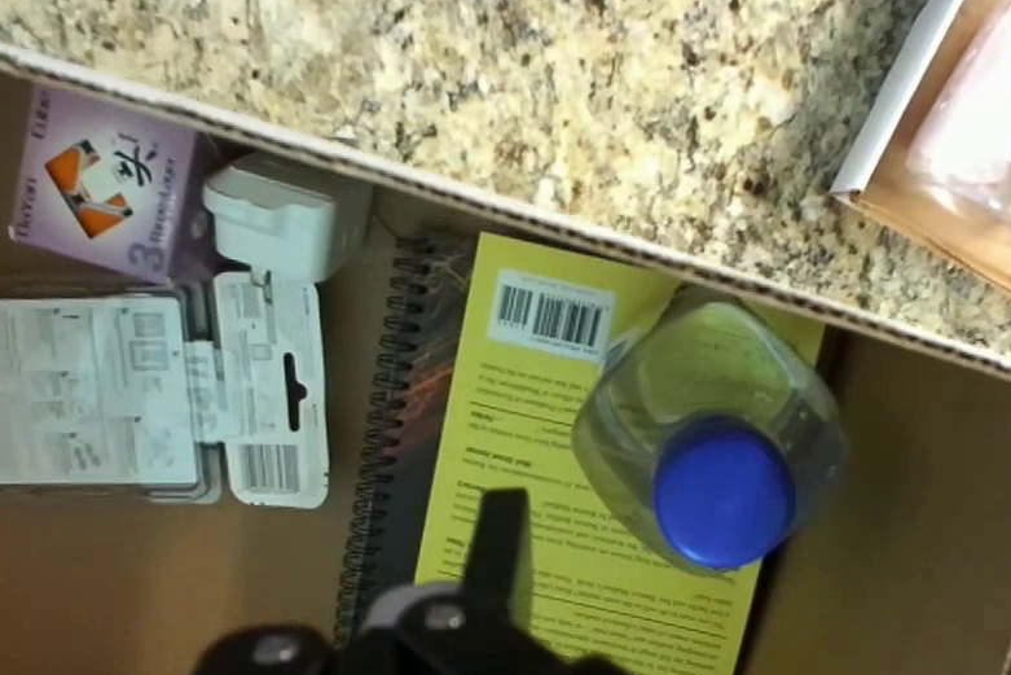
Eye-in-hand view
versus the yellow-backed spiral book, the blue cap near (722, 490) in camera depth: closer
the depth move for the blue cap near (722, 490) to reach the purple carton near (113, 187), relative to the camera, is farther
direction to move the purple carton near (113, 187) to reach the blue cap near (722, 490), left or right: right
